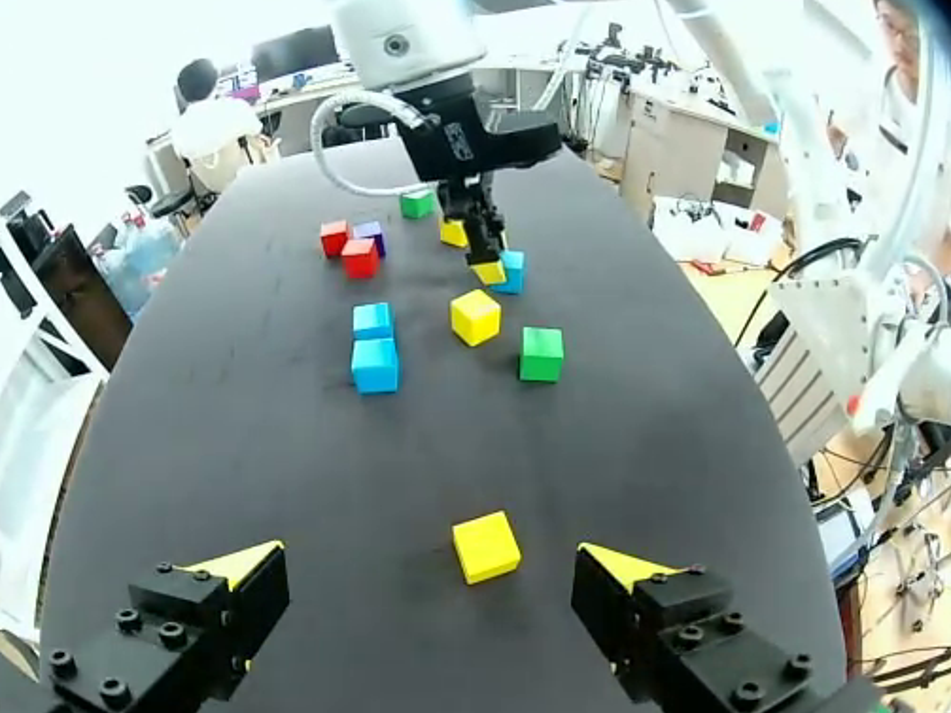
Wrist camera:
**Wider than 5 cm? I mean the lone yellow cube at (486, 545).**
No.

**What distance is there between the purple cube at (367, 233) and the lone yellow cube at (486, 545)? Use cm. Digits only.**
34.1

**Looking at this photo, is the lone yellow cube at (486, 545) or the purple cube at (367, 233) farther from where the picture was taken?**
purple cube

